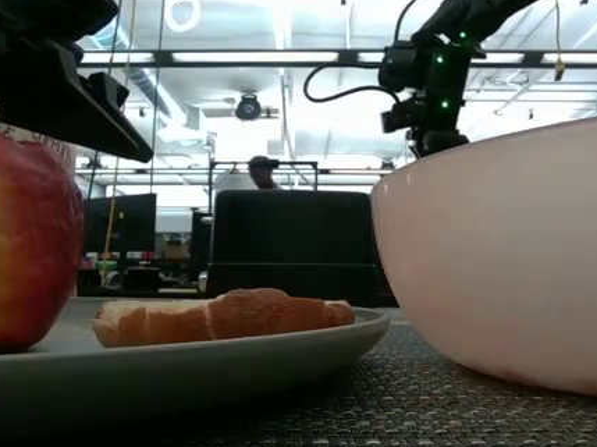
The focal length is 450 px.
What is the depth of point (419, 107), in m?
0.648
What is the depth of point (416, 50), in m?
0.665
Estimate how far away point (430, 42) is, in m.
0.654
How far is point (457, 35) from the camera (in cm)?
63.4
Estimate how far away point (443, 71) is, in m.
0.630
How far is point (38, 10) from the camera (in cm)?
29.3
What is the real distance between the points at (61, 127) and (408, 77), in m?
0.528
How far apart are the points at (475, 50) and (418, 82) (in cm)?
10.3
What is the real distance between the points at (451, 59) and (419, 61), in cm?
5.5
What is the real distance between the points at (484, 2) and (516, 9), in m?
0.047
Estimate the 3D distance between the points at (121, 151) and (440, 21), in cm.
51.3
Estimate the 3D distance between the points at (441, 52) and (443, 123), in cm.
9.6
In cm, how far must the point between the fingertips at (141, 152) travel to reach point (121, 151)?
2.0
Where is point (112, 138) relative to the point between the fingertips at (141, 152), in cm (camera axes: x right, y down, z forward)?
-1.2, -0.5, -2.1
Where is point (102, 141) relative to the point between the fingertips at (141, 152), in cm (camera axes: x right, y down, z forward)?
-1.8, -0.3, -2.2
